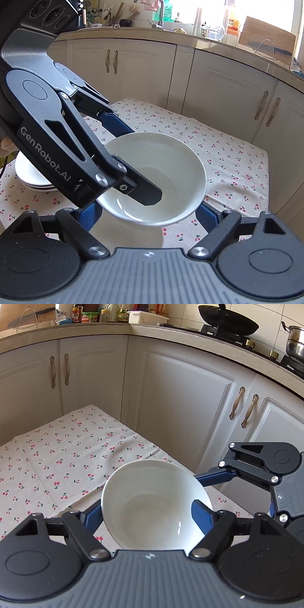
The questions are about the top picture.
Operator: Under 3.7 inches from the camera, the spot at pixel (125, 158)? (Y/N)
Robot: N.
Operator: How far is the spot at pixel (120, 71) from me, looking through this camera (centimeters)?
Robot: Approximately 90.9 centimeters.
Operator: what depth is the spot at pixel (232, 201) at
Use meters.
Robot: Approximately 0.323 meters.
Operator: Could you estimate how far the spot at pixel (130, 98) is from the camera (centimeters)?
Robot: Approximately 67.2 centimeters.
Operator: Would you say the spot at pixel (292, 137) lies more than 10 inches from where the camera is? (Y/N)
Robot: Y.
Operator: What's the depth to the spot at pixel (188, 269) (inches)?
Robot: Approximately 1.8 inches.
